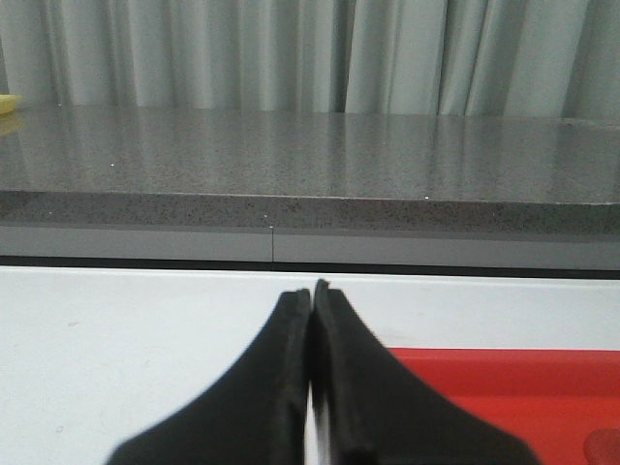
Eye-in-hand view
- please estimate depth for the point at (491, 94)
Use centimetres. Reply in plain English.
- 114.0 cm.
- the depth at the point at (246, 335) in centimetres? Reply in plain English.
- 45.8 cm.
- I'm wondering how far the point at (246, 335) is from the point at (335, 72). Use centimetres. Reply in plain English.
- They're about 80.9 cm apart.
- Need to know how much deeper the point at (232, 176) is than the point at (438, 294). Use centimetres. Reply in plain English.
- by 8.2 cm
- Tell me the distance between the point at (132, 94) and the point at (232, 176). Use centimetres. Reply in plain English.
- Approximately 67.3 cm.
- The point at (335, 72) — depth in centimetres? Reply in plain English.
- Looks like 112.1 cm.
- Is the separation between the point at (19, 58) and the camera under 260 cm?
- Yes.
